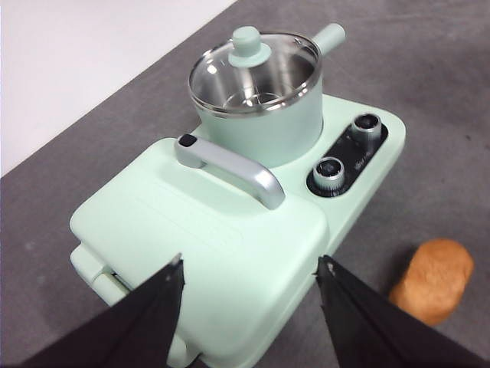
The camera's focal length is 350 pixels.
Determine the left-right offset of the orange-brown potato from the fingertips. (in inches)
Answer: right 5.9 inches
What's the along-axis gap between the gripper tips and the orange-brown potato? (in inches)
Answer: 5.6 inches
